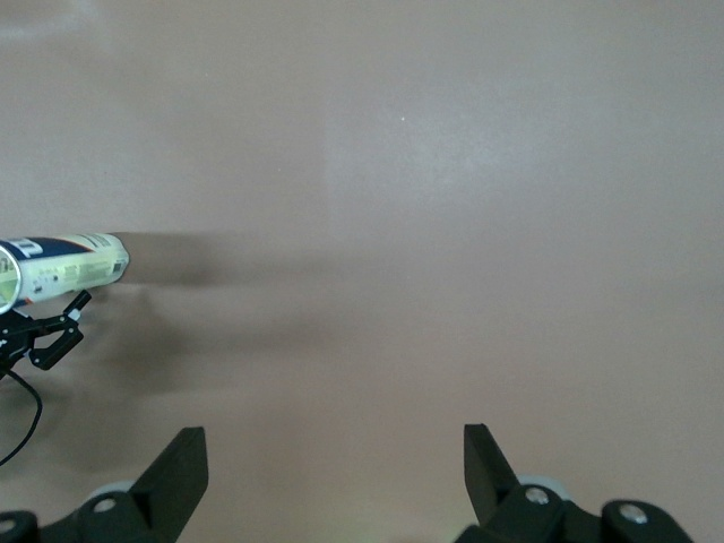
Question: Gripper needs to face the can @ (41,268). What's the shift across and up/down? No need to be exact.
Answer: Slide 0.31 meters to the left and 0.03 meters up.

Question: How far is the can @ (41,268) beyond where the jaws currently end, along the gripper axis? No need to be exact.
Answer: It's 0.28 meters.

